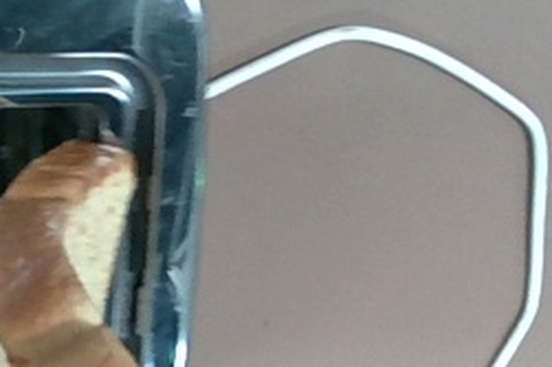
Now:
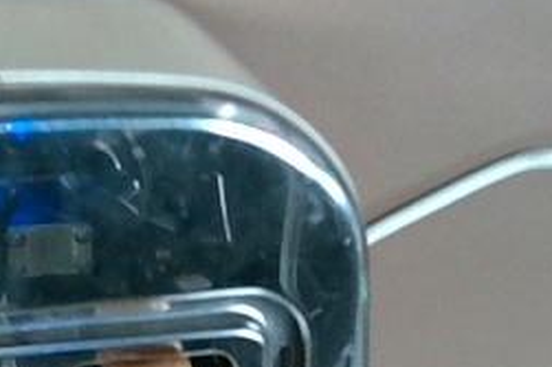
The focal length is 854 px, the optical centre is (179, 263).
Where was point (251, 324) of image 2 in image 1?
[116, 86]
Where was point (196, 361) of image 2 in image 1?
[70, 119]
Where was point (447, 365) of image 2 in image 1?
[269, 214]
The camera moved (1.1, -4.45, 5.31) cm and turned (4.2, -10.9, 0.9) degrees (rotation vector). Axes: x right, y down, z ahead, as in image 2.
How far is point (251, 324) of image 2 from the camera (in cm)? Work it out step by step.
Same point in image 1: (116, 86)
Lens distortion: small
Without the rotation = (116, 86) rotated by (-4.2, 10.9, -0.9) degrees = (277, 150)
Parallax in y = 150 - 324 = -174 px
Pixels from centre = 150 - 263 = -113 px
Depth = (focal length * move down - pixels from centre * move ahead) / parallax = (854 * (-4.45) - (-113) * 5.31) / (-174) = (-3800.3 - (-600.03)) / (-174) = -3200.27 / (-174) = 18.4 cm
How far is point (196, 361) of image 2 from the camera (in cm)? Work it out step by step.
Same point in image 1: (70, 119)
Lens distortion: small
Without the rotation = (70, 119) rotated by (-4.2, 10.9, -0.9) degrees = (232, 184)
Parallax in y = 184 - 361 = -177 px
Pixels from centre = 184 - 263 = -79 px
Depth = (focal length * move down - pixels from centre * move ahead) / parallax = (854 * (-4.45) - (-79) * 5.31) / (-177) = (-3800.3 - (-419.49)) / (-177) = -3380.81 / (-177) = 19.1 cm
